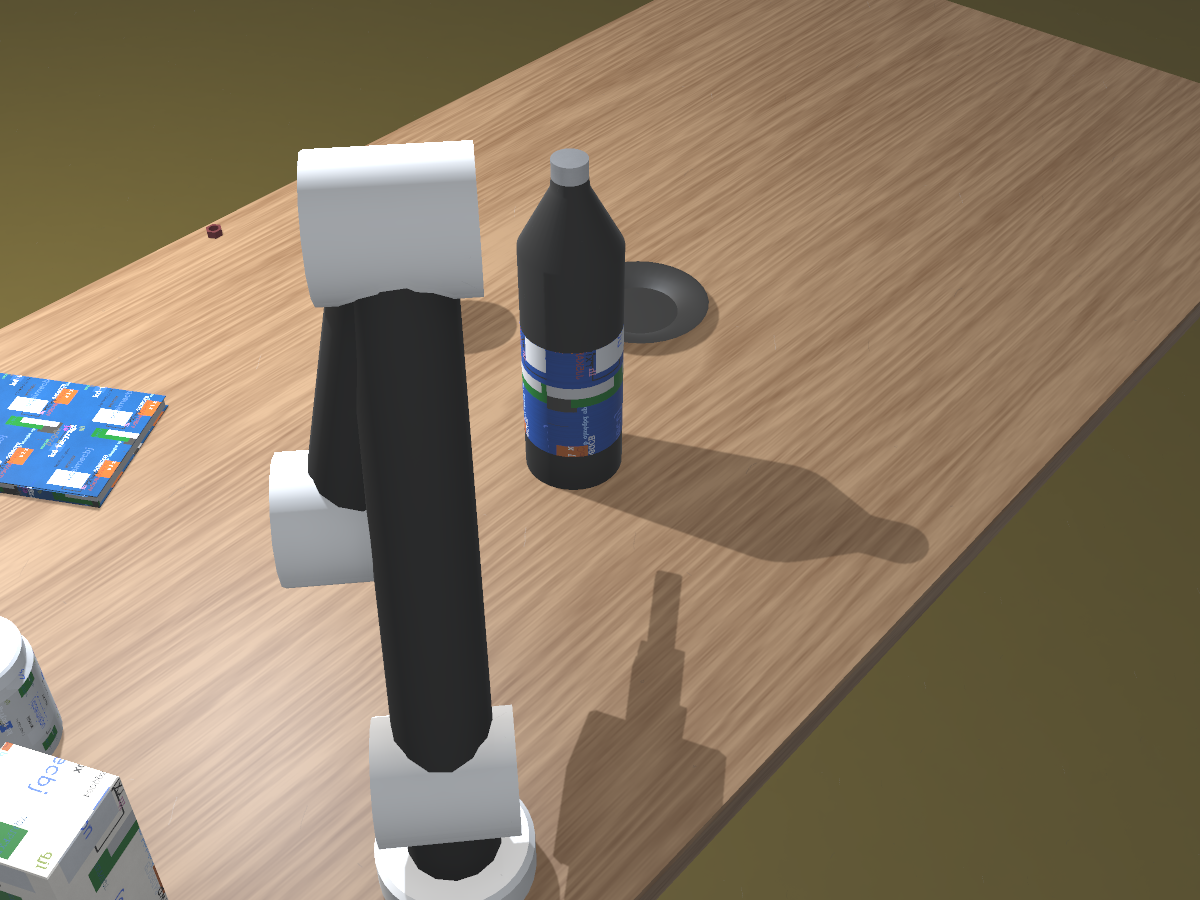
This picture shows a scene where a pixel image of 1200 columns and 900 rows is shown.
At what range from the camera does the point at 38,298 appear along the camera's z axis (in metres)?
2.790

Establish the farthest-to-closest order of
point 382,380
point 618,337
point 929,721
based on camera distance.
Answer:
1. point 929,721
2. point 618,337
3. point 382,380

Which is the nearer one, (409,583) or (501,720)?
(409,583)

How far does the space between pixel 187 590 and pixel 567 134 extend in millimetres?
814

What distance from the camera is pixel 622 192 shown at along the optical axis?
1.608 metres

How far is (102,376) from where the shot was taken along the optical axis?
1.355 metres

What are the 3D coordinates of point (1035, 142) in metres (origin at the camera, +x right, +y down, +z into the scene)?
(0.535, -0.377, 1.696)

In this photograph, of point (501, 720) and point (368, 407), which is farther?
point (501, 720)

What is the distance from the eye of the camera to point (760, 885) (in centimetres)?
182.3

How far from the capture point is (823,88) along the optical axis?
1797mm

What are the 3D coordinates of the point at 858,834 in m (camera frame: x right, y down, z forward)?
(0.352, 0.523, 1.880)

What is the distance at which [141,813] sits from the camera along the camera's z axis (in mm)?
989

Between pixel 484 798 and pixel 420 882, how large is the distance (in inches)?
4.18

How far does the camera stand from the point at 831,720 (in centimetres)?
202.1

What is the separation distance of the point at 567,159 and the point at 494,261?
1.485 ft

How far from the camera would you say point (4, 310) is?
2.760 meters

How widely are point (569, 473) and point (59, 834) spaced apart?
573 mm
